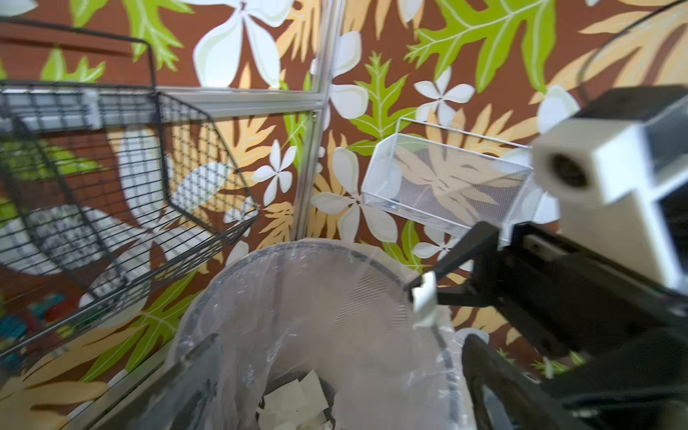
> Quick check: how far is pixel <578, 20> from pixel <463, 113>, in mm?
Roughly 177 millimeters
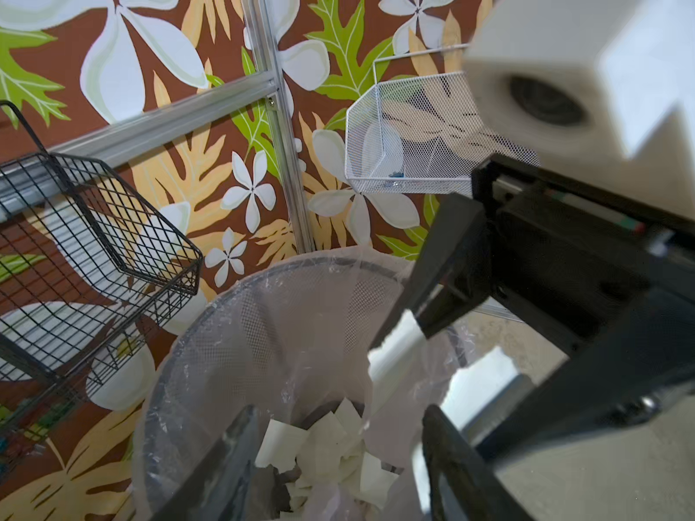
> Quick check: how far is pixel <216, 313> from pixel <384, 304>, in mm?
Roughly 160 millimeters
